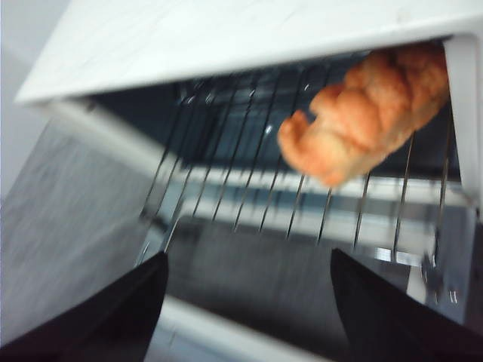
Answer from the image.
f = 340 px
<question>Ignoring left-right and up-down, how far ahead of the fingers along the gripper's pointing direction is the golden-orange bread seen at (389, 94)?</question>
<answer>I'd say 88 mm.</answer>
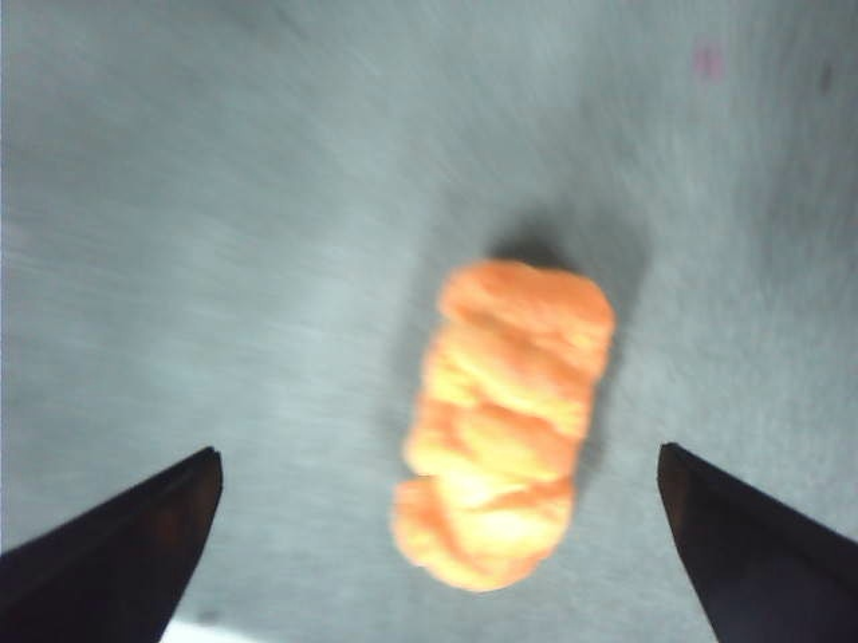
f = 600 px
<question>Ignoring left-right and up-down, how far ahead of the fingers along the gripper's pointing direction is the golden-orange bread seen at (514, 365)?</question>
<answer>I'd say 65 mm.</answer>
